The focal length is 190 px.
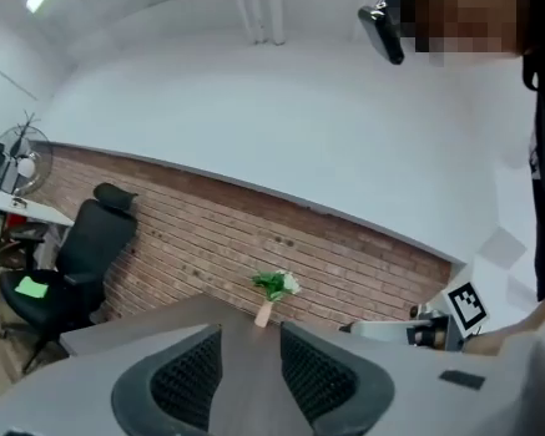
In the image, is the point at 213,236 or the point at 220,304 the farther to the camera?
the point at 213,236

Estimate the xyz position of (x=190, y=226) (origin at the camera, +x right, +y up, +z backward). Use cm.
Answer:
(-52.1, -4.6, -112.7)

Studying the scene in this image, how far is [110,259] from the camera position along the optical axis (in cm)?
88.5

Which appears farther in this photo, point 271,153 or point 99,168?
point 99,168

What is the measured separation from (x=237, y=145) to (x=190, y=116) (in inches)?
18.70

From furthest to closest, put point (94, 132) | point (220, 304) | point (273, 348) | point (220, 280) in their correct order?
1. point (94, 132)
2. point (220, 280)
3. point (220, 304)
4. point (273, 348)

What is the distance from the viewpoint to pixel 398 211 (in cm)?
94.9

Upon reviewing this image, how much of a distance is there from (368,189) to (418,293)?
2.326 ft

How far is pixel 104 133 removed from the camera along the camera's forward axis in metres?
1.26

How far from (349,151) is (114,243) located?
152.9 cm

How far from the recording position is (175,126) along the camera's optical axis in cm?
118.0

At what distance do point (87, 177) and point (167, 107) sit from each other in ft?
3.46

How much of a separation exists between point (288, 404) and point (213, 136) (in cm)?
132.4

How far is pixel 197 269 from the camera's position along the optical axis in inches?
41.40

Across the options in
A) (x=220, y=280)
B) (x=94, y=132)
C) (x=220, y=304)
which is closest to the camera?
(x=220, y=304)

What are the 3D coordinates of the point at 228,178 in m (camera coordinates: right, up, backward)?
(-0.250, 0.231, -1.069)

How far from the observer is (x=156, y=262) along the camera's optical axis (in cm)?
107.3

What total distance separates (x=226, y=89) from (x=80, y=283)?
4.984 ft

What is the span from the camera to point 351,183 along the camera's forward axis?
998 millimetres

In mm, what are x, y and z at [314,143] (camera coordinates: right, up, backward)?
(249, 433, -1069)

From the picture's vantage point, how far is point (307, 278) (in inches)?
39.95

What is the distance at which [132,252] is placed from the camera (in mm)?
1098
